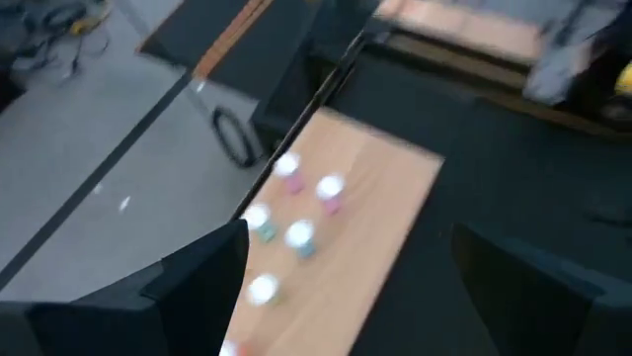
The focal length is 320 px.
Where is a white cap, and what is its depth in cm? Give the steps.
Location: (299, 233)
Opposite edges: (288, 245), (310, 222)
Size in pixels = √((310 - 288)² + (245 - 222)²) = 32 px
Physical size ≈ 3.4 cm
Depth = focal length × physical size / size in pixels = 320 × 3.4 / 32 = 34.0 cm
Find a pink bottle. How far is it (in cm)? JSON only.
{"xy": [288, 162], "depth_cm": 38.5}
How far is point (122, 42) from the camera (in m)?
1.915
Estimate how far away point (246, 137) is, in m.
1.506
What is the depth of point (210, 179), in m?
1.457
